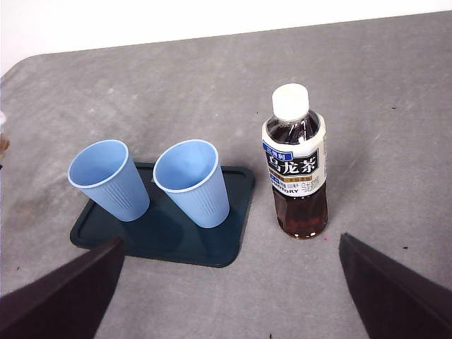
Question: How far from the tray near column 164, row 234 is the bottle near column 294, row 133? A rough figure will do.
Answer: Roughly 26 cm.

Question: Can I get the width of the bottle near column 294, row 133? A rough figure will do.
Answer: Roughly 5 cm.

